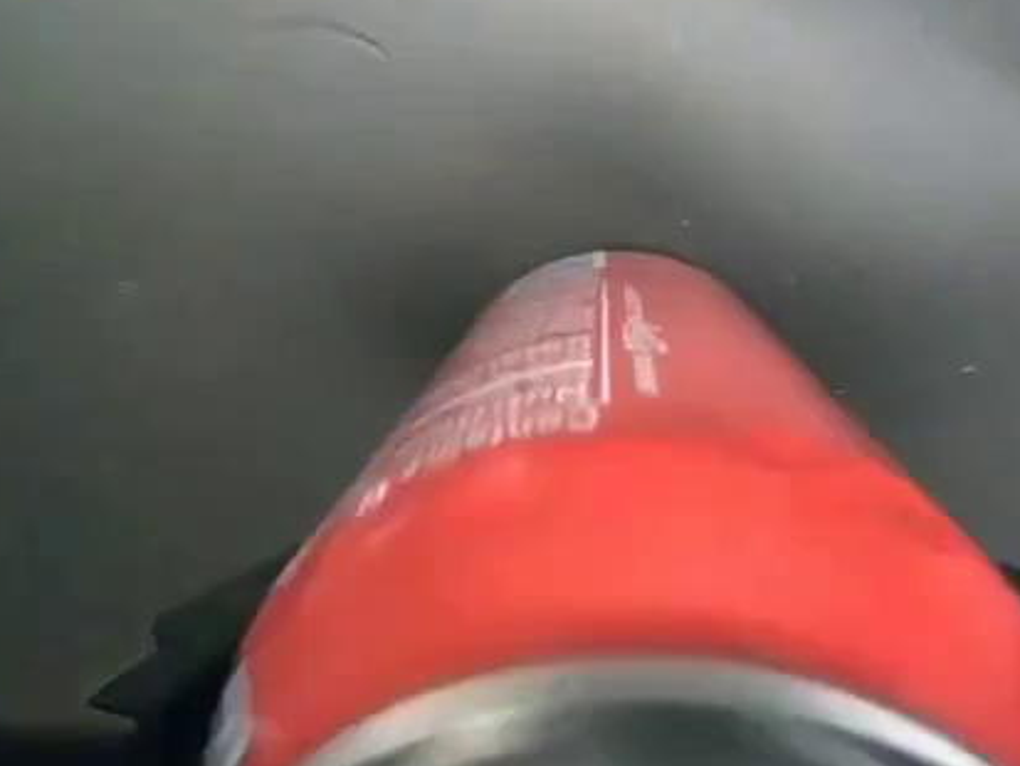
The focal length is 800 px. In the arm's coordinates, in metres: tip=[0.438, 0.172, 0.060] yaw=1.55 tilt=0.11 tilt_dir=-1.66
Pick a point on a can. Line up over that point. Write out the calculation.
Can: pixel (638, 631)
Where the gripper would land: (639, 402)
Offset right in the image ≈ 0.000 m
Offset up in the image ≈ 0.025 m (measured parallel to the ground, though from here the point appears below the landing spot)
Image right, in the arm's axes = (cos(yaw), sin(yaw)) = (cos(1.55), sin(1.55)) = (0.021, 1.000)
Image up, in the arm's axes = (-sin(yaw), cos(yaw)) = (-1.000, 0.021)
Move = offset right * image right + offset up * image up = 0.000 * (0.021, 1.000) + 0.025 * (-1.000, 0.021) = (-0.025, 0.001) m
Target = tip + move = (0.438, 0.172) + (-0.025, 0.001) = (0.413, 0.173) m
Distance to move = sqrt((-0.025)^2 + 0.001^2) = 0.025 m
Lined up already (within 0.02 m)? 0.025 >= 0.02, so no
